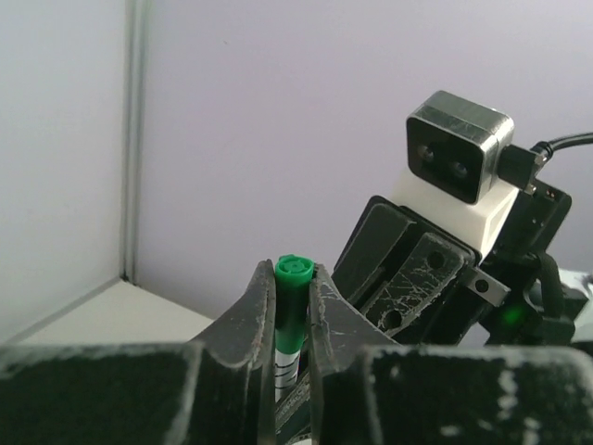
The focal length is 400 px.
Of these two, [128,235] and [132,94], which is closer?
[132,94]

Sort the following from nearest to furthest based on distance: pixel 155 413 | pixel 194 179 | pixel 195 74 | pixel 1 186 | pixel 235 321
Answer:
pixel 155 413 → pixel 235 321 → pixel 1 186 → pixel 195 74 → pixel 194 179

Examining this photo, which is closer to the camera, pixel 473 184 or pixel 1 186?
pixel 473 184

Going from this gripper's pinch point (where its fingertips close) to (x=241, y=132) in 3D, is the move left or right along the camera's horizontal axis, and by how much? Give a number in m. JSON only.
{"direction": "left", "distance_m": 0.107}

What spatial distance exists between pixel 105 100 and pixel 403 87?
553 mm

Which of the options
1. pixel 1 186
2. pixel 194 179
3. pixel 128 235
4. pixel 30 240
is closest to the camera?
pixel 1 186

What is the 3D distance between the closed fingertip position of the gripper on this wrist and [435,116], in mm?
96

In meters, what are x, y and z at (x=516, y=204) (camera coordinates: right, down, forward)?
(0.132, -0.011, 0.237)

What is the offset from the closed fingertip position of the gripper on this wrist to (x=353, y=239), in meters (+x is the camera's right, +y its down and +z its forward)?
(0.029, -0.010, 0.053)

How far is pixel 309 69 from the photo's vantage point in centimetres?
69.7

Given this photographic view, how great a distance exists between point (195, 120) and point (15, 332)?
52.3 centimetres

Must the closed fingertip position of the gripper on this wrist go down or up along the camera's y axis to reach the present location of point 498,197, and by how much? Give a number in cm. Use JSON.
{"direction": "up", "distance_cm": 3.0}

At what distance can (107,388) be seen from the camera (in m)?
0.03

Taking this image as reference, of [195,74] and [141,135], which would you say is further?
[141,135]

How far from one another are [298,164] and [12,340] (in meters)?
0.61

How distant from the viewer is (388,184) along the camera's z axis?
0.71 metres

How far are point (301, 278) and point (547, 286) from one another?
0.714 ft

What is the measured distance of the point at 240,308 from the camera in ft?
0.33

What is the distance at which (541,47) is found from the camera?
22.20 inches

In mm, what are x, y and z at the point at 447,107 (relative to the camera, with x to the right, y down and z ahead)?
(69, -53, 181)

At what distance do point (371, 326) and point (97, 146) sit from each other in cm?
82.3

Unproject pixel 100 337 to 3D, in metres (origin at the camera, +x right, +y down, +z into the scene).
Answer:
(-0.374, 0.221, 0.758)

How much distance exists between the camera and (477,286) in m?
0.18

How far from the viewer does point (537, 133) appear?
0.60 m

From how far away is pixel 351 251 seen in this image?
19.8cm

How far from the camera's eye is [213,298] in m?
0.93

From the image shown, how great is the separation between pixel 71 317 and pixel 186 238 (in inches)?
10.89
